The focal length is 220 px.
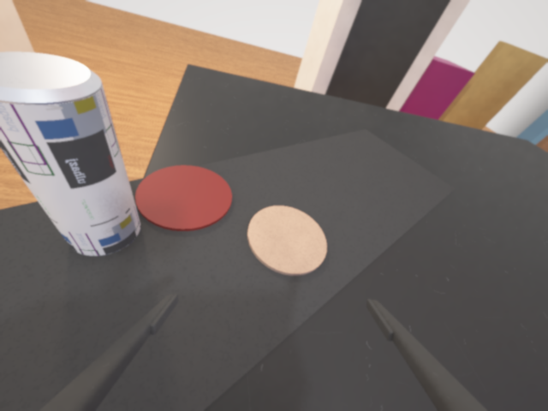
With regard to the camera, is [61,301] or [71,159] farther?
[61,301]

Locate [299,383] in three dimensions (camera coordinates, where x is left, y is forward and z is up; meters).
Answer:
(-0.018, 0.162, -0.128)

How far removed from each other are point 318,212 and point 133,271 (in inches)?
8.15

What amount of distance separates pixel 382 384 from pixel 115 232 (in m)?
0.24

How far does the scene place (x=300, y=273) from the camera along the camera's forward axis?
217 millimetres

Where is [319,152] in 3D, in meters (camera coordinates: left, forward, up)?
(-0.081, 0.398, 0.094)

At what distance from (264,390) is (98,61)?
9.128ft

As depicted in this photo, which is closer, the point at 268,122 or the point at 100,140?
the point at 100,140

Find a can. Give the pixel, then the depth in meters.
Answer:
(67, 150), 0.118 meters

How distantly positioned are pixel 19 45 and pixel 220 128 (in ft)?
5.64

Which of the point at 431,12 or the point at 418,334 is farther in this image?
the point at 431,12

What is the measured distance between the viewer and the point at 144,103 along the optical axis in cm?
169.8

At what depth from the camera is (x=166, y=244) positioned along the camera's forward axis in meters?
0.21

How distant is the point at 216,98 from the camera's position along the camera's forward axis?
447 millimetres

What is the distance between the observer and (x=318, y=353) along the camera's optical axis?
0.18 metres

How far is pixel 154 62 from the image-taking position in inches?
89.37

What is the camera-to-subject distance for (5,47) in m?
1.15

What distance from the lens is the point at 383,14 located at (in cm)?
113.3

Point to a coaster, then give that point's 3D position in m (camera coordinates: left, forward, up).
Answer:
(287, 241), at (-0.014, 0.241, -0.038)
